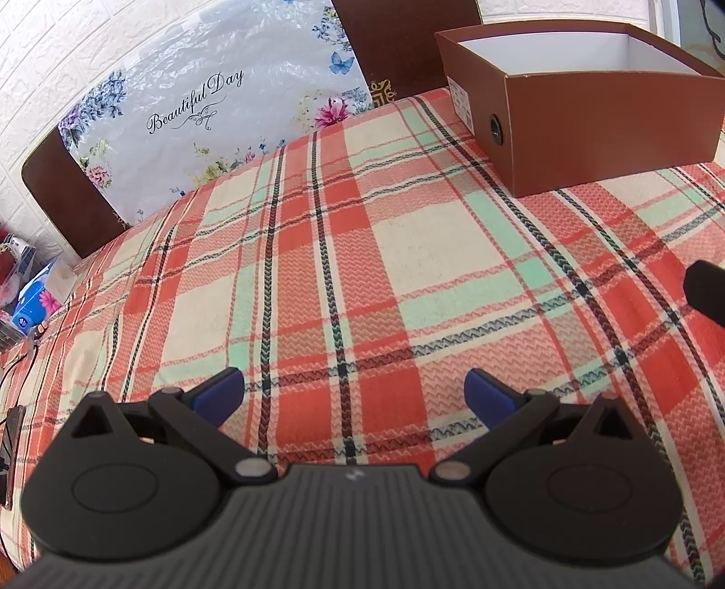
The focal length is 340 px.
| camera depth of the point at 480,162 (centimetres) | 27.4 |
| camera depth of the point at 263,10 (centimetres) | 31.7 |
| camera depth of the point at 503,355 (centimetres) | 16.1 |
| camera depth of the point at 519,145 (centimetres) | 20.1 |
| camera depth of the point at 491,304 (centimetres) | 18.4 |
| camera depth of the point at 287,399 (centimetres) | 18.7 |
